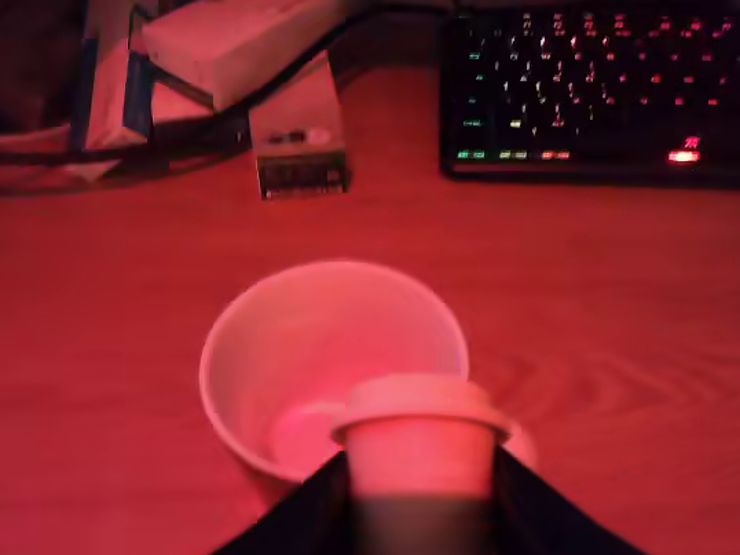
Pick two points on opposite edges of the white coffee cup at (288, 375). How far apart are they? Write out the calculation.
Real size ≈ 8.3 cm
Opposite edges: (212, 424), (427, 287)
Size in pixels = √((427 - 212)² + (424 - 287)²) = 255 px
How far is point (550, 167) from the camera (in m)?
0.360
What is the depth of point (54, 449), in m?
0.261
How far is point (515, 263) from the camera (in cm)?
33.2
